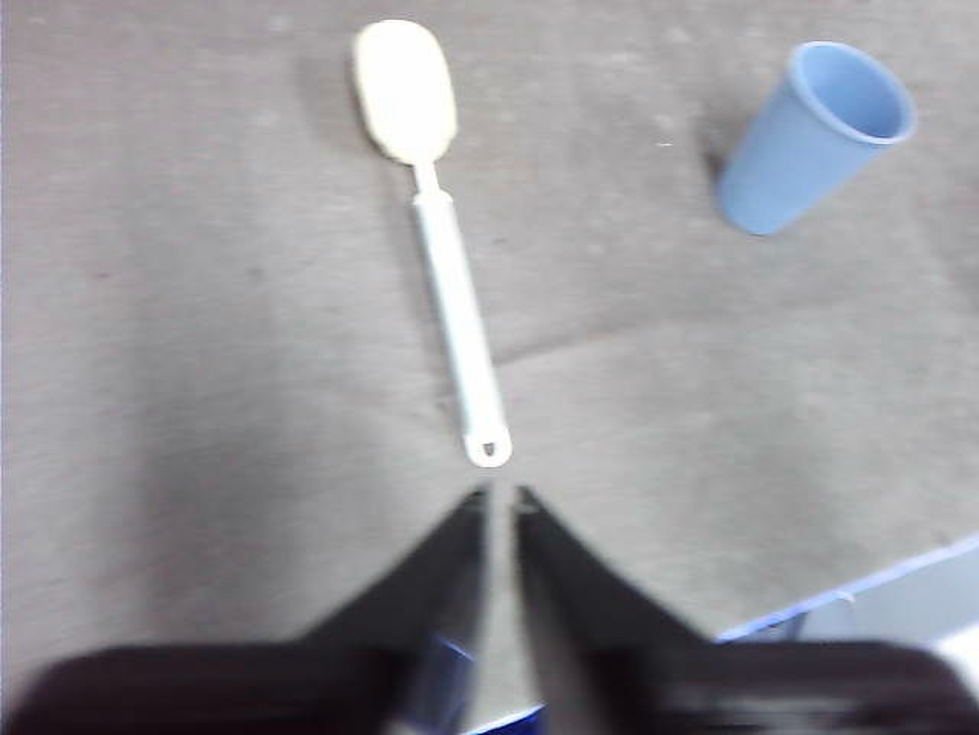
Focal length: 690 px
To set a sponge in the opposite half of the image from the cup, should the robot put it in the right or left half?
left

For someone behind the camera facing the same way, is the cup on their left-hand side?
no

